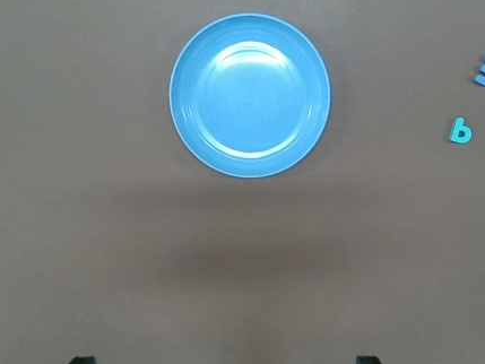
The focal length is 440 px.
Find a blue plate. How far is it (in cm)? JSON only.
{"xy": [250, 94], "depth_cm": 55.3}
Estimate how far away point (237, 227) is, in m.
0.604
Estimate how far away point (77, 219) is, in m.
0.599
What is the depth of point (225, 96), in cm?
55.3
